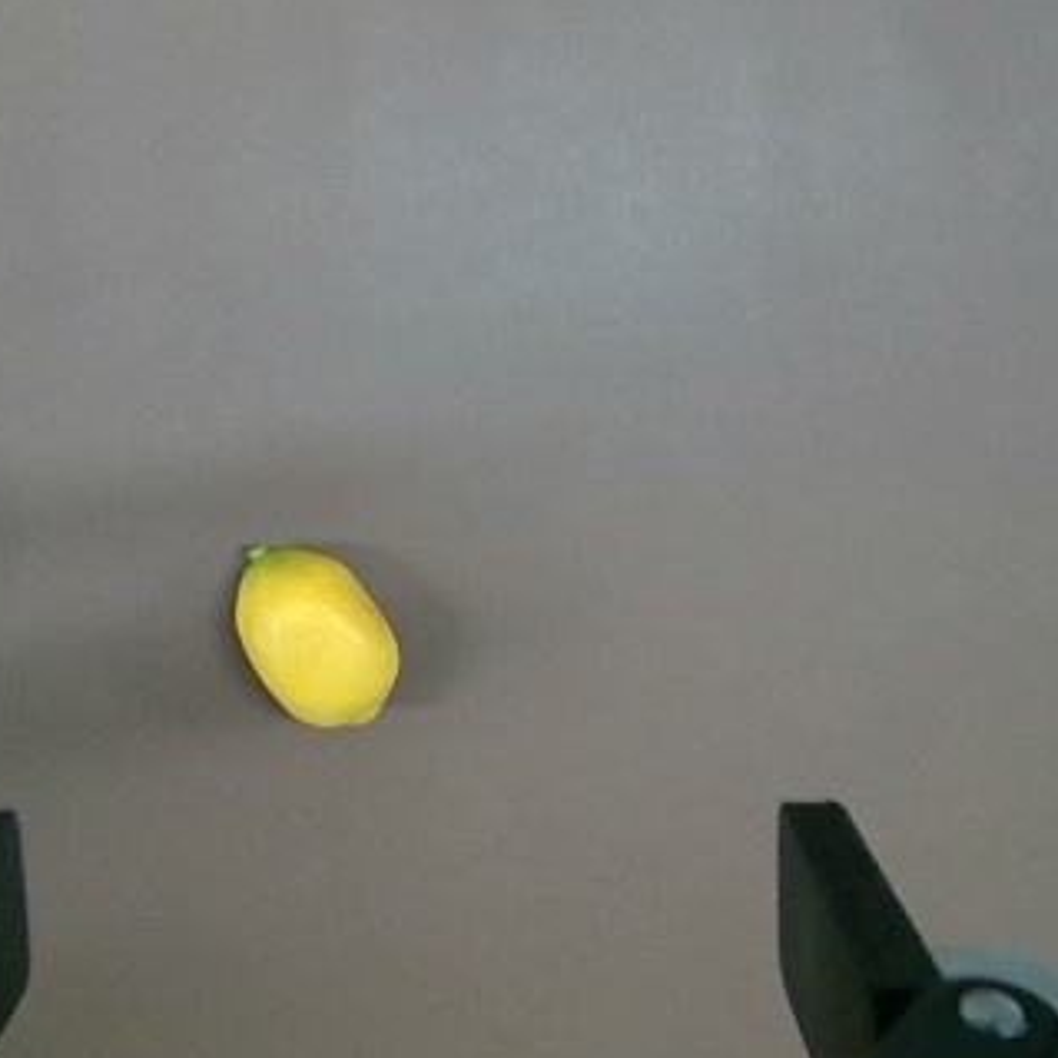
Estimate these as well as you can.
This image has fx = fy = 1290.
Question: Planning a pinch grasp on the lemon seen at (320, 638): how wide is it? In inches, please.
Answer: 2.4 inches.

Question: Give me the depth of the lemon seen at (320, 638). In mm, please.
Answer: 556 millimeters.

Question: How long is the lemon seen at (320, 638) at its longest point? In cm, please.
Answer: 9.6 centimeters.

